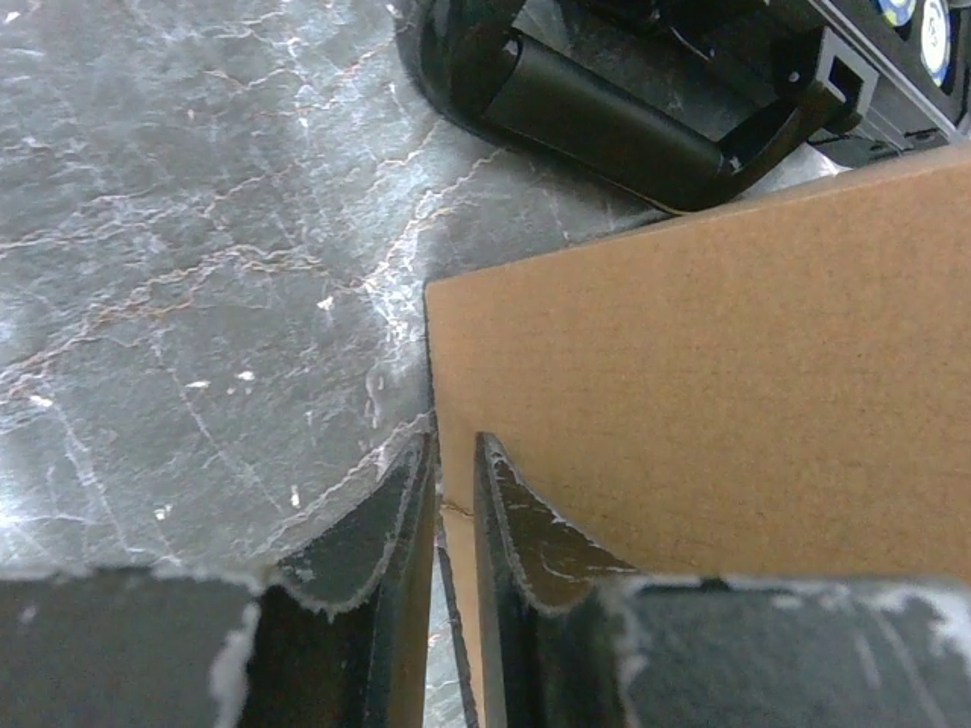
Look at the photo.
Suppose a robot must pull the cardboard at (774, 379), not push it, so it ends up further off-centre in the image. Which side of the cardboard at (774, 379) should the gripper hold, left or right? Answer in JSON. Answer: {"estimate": "right"}
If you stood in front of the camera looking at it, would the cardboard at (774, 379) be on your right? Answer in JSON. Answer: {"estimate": "no"}
